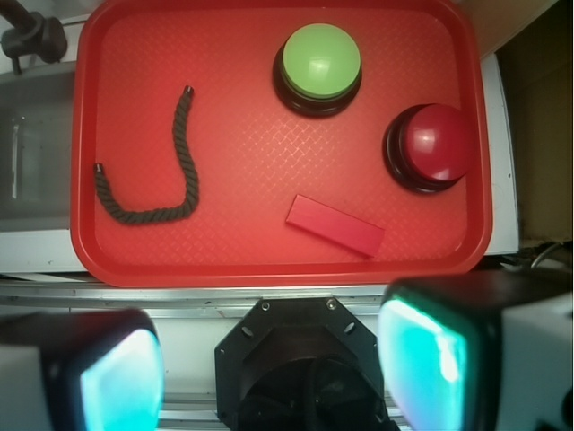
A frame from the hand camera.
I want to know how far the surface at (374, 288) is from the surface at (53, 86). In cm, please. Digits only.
39.4
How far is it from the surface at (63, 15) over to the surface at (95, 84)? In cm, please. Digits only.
9.8
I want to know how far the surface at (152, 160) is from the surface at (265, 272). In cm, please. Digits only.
15.6
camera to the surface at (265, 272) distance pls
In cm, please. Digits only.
27.8
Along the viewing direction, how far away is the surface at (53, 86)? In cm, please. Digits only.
29.6
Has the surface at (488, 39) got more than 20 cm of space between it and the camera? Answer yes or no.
yes
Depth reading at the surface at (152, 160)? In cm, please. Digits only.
28.9
